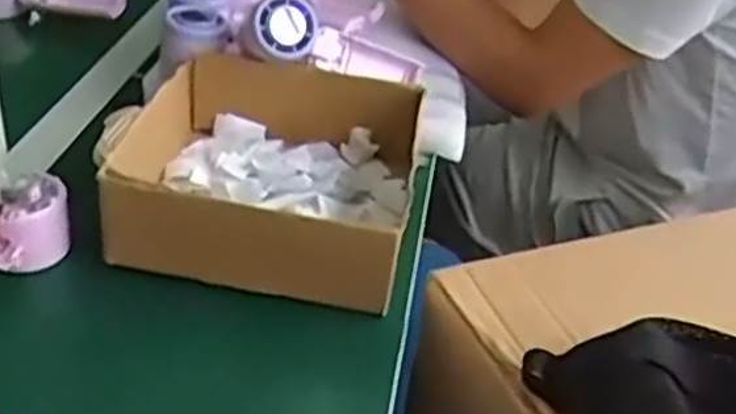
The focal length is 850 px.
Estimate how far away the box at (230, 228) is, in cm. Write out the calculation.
Edges: (99, 169), (404, 229)
Real size ≈ 23.8 cm
Size in pixels = √((404 − 99)² + (229 − 169)²) = 311 px
Distance = focal length × real size / size in pixels = 850 × 23.8 / 311 = 65.0 cm
